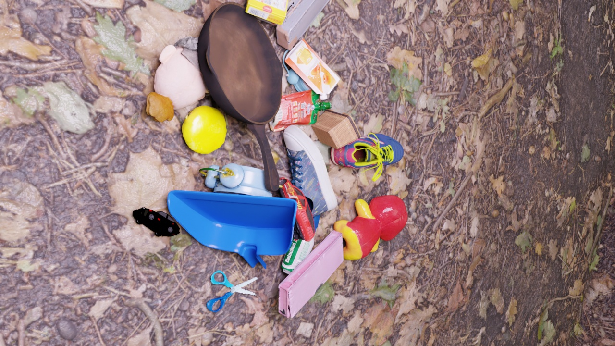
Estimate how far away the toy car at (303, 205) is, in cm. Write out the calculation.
Edges: (287, 178), (306, 241)
Actual size across the line of sight ≈ 13.7 cm
Size in the image = sqrt((306 - 287)^2 + (241 - 178)^2) = 66 px
Focal length ≈ 440 px
Distance from the camera = focal length * actual size / size in the image = 440 * 13.7 / 66 = 91.3 cm
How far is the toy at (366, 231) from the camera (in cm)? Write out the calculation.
Edges: (343, 250), (405, 206)
Actual size across the line of sight ≈ 19.8 cm
Size in the image = sqrt((405 - 343)^2 + (250 - 206)^2) = 76 px
Distance from the camera = focal length * actual size / size in the image = 440 * 19.8 / 76 = 114.6 cm
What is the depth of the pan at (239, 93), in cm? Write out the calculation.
Edges: (201, 29), (278, 186)
Actual size across the line of sight ≈ 33.2 cm
Size in the image = sqrt((278 - 201)^2 + (186 - 29)^2) = 175 px
Distance from the camera = focal length * actual size / size in the image = 440 * 33.2 / 175 = 83.5 cm
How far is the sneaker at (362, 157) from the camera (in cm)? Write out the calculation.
Edges: (330, 156), (403, 151)
Actual size across the line of sight ≈ 18.4 cm
Size in the image = sqrt((403 - 330)^2 + (156 - 151)^2) = 73 px
Distance from the camera = focal length * actual size / size in the image = 440 * 18.4 / 73 = 110.9 cm
